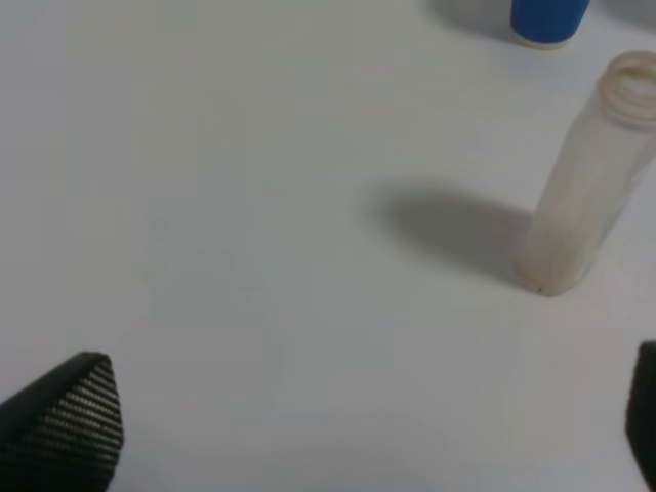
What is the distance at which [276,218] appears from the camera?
425 mm

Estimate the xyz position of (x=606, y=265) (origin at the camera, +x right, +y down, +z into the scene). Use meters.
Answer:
(0.175, 0.015, 0.393)

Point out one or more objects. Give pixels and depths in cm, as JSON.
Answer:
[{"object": "blue-banded white paper cup", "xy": [549, 21], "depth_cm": 49.9}]

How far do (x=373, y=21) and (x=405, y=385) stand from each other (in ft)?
1.185

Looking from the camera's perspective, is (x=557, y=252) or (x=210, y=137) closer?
(x=557, y=252)

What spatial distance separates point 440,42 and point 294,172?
0.198m

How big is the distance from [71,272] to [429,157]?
0.259 meters

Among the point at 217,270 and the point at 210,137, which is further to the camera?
the point at 210,137

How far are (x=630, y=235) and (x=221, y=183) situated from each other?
278 millimetres

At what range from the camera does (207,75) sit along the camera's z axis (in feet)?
1.732

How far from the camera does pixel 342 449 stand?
322 mm

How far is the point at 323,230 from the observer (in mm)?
417

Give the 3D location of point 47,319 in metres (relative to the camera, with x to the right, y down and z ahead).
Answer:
(-0.168, 0.046, 0.378)

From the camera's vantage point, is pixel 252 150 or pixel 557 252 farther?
pixel 252 150

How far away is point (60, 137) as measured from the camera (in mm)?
484

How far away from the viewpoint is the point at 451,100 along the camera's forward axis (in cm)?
49.8

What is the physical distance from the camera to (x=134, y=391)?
34.6cm

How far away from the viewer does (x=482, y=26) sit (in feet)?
1.840
